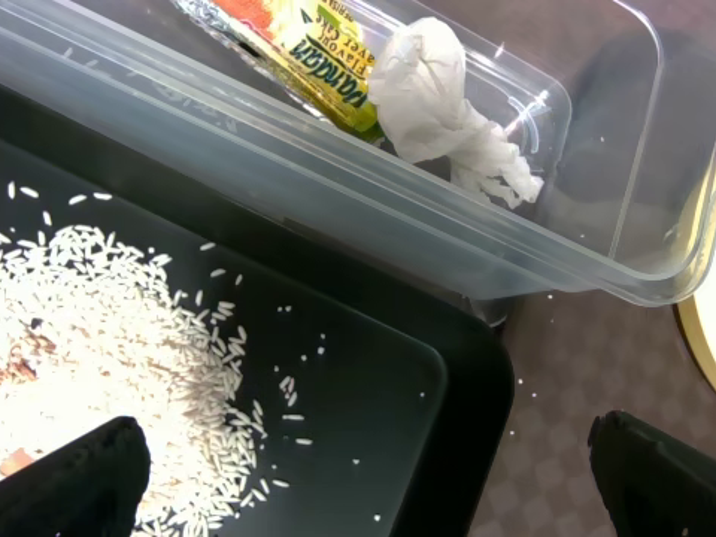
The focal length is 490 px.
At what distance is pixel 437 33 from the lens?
186 millimetres

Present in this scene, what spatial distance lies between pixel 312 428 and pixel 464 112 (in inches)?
5.64

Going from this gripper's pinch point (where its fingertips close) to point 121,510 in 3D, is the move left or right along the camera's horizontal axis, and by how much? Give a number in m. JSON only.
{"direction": "left", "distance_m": 0.046}

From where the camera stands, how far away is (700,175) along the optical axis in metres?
0.143

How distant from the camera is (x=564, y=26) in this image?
0.685 feet

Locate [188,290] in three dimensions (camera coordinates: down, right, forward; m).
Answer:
(0.009, -0.070, 0.201)

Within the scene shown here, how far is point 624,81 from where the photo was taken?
0.204 m

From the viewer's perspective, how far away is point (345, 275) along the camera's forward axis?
20.0 cm

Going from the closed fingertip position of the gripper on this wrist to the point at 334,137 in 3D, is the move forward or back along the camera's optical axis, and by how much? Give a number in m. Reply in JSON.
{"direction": "forward", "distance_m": 0.023}

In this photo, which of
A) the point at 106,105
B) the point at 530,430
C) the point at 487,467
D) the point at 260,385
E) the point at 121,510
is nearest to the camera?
the point at 121,510

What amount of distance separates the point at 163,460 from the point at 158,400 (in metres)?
0.022

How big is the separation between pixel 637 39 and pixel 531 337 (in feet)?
0.439

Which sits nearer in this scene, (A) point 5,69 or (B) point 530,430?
(A) point 5,69

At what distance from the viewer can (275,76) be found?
214 mm

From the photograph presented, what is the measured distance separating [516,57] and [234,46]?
0.456 ft

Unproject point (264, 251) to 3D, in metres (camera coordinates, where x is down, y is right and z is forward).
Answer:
(-0.007, -0.039, 0.203)

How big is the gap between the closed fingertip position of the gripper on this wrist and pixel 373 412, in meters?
0.115

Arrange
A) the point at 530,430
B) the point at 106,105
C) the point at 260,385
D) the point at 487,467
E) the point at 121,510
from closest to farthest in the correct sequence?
1. the point at 121,510
2. the point at 106,105
3. the point at 487,467
4. the point at 260,385
5. the point at 530,430

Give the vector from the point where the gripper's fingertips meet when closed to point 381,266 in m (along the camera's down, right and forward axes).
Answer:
(-0.035, 0.009, 0.097)

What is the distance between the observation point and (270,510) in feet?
0.625

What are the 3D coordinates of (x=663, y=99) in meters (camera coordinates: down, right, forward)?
(-0.063, 0.113, 0.176)

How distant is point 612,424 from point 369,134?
15.8 centimetres

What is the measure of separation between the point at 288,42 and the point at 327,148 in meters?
0.126

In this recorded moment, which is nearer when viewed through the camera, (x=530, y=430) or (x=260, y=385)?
(x=260, y=385)

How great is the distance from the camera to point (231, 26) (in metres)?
0.204

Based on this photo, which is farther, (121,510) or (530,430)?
(530,430)

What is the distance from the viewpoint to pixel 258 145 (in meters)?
0.133
